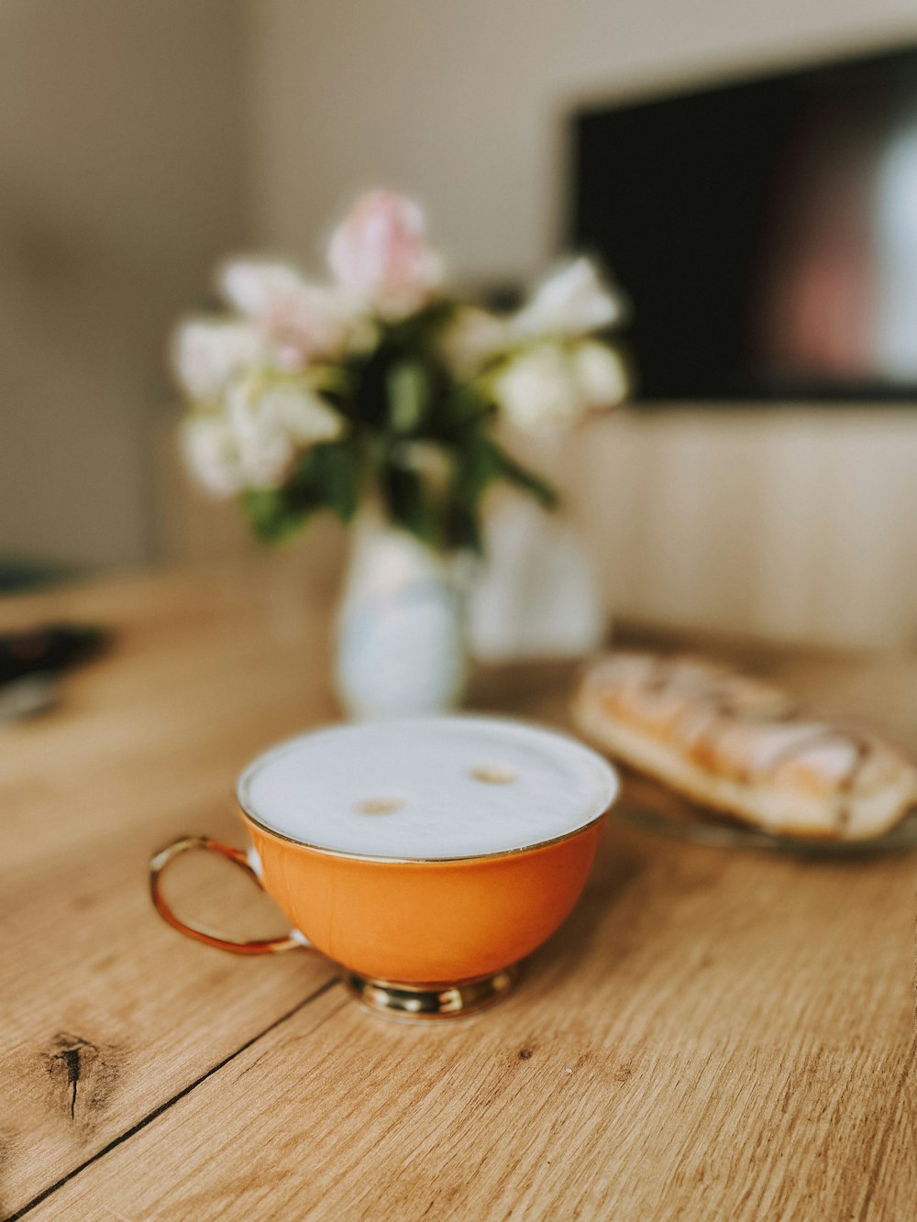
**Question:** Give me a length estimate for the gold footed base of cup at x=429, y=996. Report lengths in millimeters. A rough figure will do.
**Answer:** 42 millimetres

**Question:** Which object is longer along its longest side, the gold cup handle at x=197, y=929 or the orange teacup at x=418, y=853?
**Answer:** the orange teacup

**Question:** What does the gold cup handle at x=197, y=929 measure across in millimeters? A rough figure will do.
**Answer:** 27 millimetres

